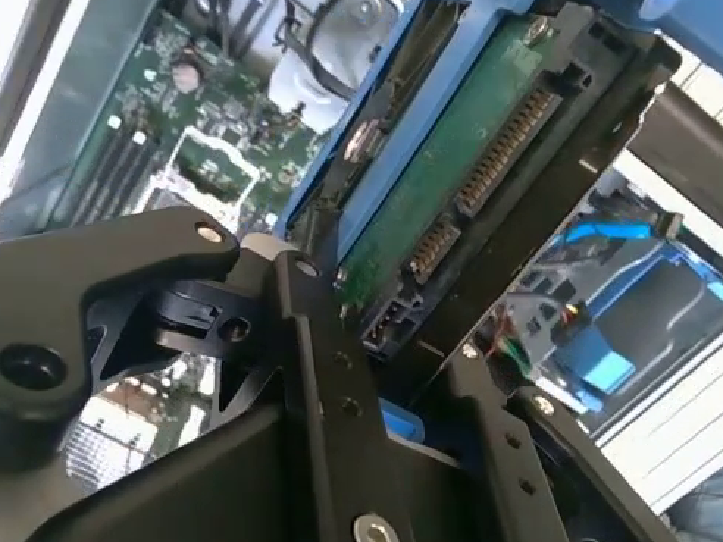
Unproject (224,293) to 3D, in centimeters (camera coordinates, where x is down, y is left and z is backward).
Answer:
(0.4, 2.5, -10.7)

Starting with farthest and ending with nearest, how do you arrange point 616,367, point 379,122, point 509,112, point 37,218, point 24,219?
1. point 37,218
2. point 24,219
3. point 616,367
4. point 379,122
5. point 509,112

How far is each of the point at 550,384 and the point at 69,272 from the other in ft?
1.15

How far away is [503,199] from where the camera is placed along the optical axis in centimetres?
10.7

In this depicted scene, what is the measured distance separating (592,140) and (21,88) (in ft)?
0.97

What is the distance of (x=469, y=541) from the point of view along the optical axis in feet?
0.27

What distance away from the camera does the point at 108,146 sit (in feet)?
1.49

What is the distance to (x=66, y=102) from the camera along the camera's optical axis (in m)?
0.34

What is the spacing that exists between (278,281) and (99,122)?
39.9cm

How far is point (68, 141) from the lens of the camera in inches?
15.94

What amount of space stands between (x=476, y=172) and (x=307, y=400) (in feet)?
0.17

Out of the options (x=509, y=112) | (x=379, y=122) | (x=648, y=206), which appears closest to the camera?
(x=509, y=112)

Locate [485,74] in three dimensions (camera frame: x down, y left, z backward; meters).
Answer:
(-0.040, -0.025, -0.118)

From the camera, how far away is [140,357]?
0.335 ft

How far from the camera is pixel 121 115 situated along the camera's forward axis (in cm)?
44.4

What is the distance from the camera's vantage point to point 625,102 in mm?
99

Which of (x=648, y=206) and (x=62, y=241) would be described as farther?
(x=648, y=206)

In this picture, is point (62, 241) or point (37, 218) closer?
point (62, 241)

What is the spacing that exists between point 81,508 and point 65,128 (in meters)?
0.38

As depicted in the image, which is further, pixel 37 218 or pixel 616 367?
pixel 37 218

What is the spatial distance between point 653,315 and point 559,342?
0.08 m

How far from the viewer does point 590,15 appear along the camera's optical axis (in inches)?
3.82

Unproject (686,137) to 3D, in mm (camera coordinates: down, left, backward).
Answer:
(-69, -167, -304)
